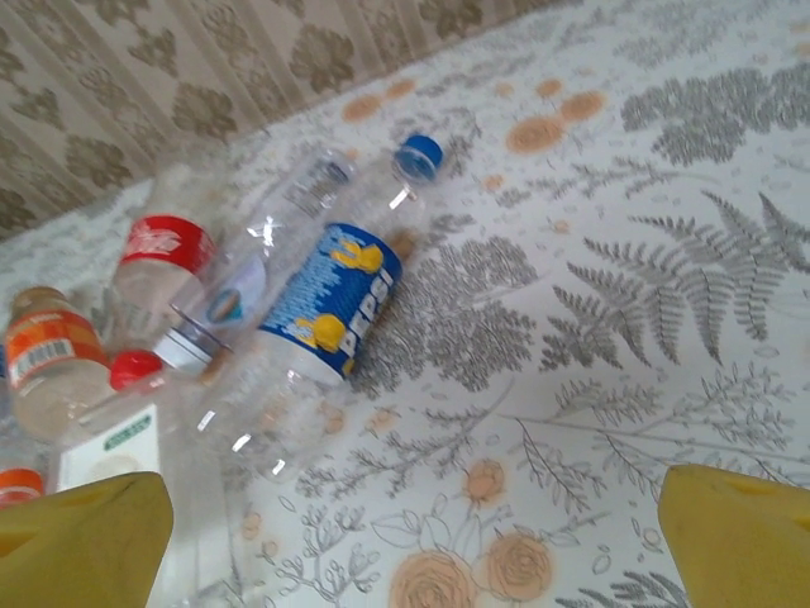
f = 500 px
Guess how far the blue-labelled bottle at (x=330, y=297) is from the lens. (in centimetres)
Roughly 26.3 cm.
Sideways, where's the blue-labelled bottle at (x=330, y=297) compared to the fingertips, in centimetres?
Left by 4.1 cm.
